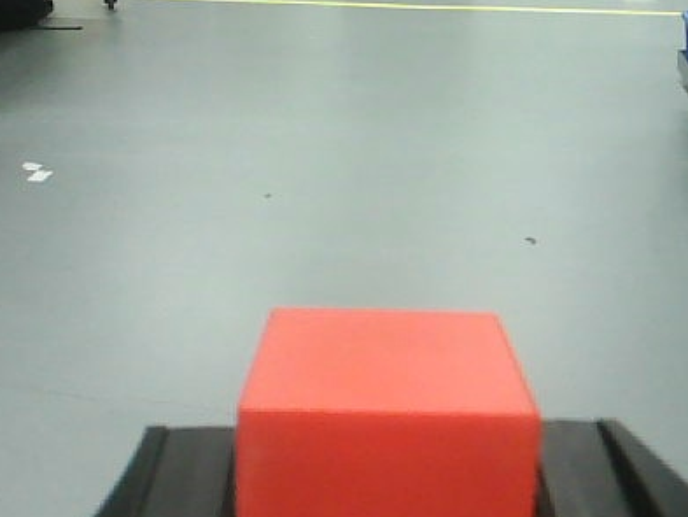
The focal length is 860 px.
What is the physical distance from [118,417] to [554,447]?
159.0 centimetres

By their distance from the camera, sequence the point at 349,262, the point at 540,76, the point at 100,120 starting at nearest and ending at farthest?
the point at 349,262
the point at 100,120
the point at 540,76

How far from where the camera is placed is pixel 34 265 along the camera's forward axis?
208.8 centimetres

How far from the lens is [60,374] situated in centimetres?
172.8

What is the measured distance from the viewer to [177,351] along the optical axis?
177.8 cm

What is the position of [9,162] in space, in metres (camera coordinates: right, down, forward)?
(-0.975, -0.282, 2.601)

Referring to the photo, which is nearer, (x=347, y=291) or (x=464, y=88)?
(x=347, y=291)

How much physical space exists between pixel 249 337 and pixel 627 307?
81.1 centimetres

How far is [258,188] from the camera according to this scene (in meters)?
2.408

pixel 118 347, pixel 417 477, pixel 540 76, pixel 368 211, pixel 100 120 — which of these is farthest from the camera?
pixel 540 76

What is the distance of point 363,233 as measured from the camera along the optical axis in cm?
217.0

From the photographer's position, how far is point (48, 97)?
308.2cm

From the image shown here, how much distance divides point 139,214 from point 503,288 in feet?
3.194

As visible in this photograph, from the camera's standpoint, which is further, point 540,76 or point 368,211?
point 540,76

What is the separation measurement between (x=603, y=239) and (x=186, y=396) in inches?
42.76

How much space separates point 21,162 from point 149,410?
1.270 metres

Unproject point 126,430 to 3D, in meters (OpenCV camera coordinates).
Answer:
(-0.385, 0.305, 1.576)

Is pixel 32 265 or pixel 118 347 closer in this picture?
pixel 118 347

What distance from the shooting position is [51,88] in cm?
315.2

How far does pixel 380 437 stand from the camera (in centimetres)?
9.4

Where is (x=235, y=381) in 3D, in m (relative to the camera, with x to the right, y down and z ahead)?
(-0.207, 0.235, 1.682)

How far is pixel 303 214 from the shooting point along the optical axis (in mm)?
2269

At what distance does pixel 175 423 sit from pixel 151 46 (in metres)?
2.350
